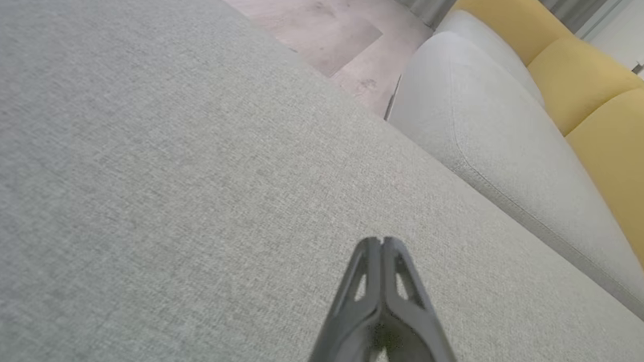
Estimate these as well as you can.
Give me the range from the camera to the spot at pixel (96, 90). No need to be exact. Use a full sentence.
The spot at pixel (96, 90) sits 8 inches from the camera.
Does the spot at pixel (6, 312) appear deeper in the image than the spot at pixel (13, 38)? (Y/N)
N
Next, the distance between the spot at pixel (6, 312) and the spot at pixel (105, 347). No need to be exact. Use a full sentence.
From the spot at pixel (6, 312) to the spot at pixel (105, 347) it is 1 inch.
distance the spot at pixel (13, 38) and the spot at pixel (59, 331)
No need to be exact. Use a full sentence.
The spot at pixel (13, 38) and the spot at pixel (59, 331) sit about 6 inches from each other.
